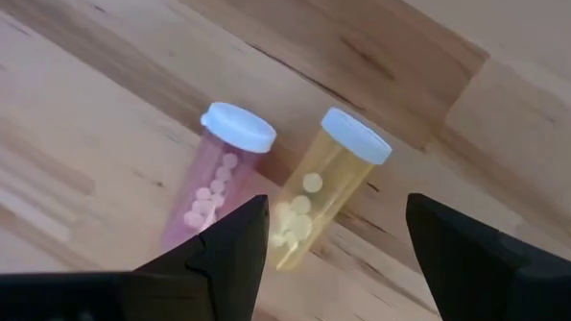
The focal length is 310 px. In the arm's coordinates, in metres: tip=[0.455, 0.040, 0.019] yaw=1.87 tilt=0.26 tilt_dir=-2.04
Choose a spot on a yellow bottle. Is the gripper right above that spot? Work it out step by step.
Yellow bottle: pixel (346, 154)
Spot straight below the gripper: (346, 193)
Error right in the image: about 0.000 m
Error up in the image: about 0.016 m
Image right, in the arm's axes = (cos(yaw), sin(yaw)) = (cos(1.87), sin(1.87)) = (-0.295, 0.956)
Image up, in the arm's axes = (-sin(yaw), cos(yaw)) = (-0.956, -0.295)
Move = error right * image right + error up * image up = 0.000 * (-0.295, 0.956) + 0.016 * (-0.956, -0.295) = (-0.015, -0.005) m
Goal = tip + move = (0.455, 0.040) + (-0.015, -0.005) = (0.440, 0.035) m
Length of the move = sqrt((-0.015)^2 + (-0.005)^2) = 0.016 m
Lined up (within 0.02 m)? 0.016 < 0.02, so yes
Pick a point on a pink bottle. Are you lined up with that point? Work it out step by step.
Pink bottle: pixel (237, 139)
Spot straight below the gripper: (346, 193)
Error right in the image: about -0.036 m
Error up in the image: about 0.023 m
Image right, in the arm's axes = (cos(yaw), sin(yaw)) = (cos(1.87), sin(1.87)) = (-0.295, 0.956)
Image up, in the arm's axes = (-sin(yaw), cos(yaw)) = (-0.956, -0.295)
Move = error right * image right + error up * image up = -0.036 * (-0.295, 0.956) + 0.023 * (-0.956, -0.295) = (-0.011, -0.041) m
Goal = tip + move = (0.455, 0.040) + (-0.011, -0.041) = (0.444, -0.001) m
Length of the move = sqrt((-0.011)^2 + (-0.041)^2) = 0.042 m
Lined up (within 0.02 m)? 0.042 >= 0.02, so no
